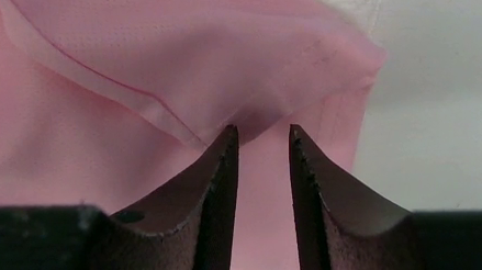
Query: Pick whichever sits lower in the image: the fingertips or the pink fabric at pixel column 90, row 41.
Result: The fingertips
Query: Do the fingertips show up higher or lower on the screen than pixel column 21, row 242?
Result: Higher
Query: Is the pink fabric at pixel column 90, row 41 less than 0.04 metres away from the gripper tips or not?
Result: No
